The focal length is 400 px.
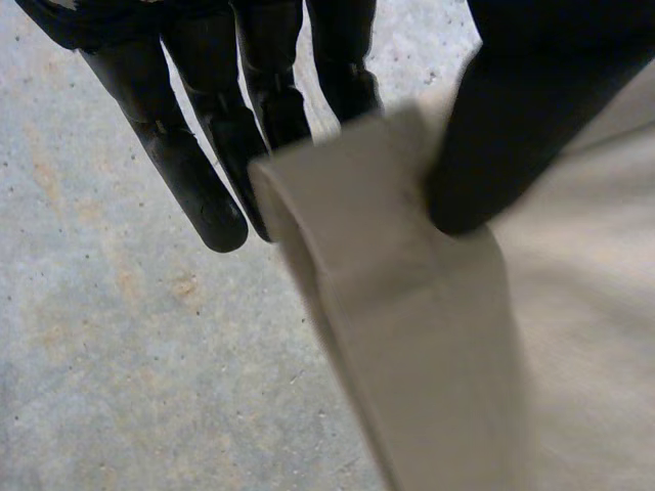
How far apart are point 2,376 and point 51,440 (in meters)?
0.084

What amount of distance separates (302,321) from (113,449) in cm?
24.1

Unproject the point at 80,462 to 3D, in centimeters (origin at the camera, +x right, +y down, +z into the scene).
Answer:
(-25.9, 22.3, 41.5)

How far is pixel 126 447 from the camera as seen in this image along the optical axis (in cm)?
42.4

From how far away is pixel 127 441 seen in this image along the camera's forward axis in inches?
16.74

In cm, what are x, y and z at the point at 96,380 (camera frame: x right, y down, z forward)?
(-25.1, 14.2, 43.1)

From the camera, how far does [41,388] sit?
42.2 cm

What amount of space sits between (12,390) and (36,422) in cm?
4.3

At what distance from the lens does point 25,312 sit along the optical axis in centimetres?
43.2

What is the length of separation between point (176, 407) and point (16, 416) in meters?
0.159

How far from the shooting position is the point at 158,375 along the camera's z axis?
0.440 m

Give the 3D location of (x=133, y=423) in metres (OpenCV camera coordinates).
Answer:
(-0.210, 0.189, 0.429)

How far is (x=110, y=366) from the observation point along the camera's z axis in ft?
1.428

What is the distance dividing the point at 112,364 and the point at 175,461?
0.126m

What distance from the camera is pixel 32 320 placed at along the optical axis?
43.2cm

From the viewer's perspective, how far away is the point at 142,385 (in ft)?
1.433

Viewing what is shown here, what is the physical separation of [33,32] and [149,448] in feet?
1.652

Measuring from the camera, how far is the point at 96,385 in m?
0.430
